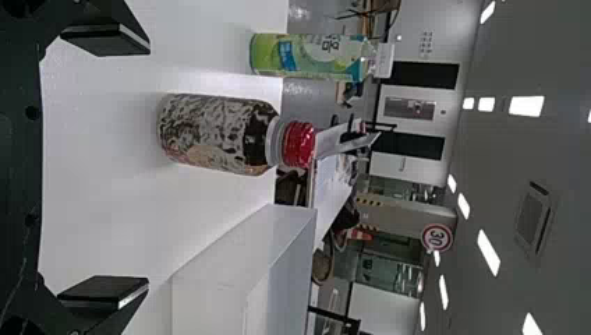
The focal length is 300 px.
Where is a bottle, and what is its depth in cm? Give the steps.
Position in the image: (225, 134)
Edge pixels: (158, 129), (314, 143)
Apparent size = √((314 - 158)² + (143 - 129)²) = 157 px
Physical size ≈ 13.2 cm
Depth = focal length × physical size / apparent size = 300 × 13.2 / 157 = 25.2 cm
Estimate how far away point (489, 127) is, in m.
6.133
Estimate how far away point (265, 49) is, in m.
0.383
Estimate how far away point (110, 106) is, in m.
0.220
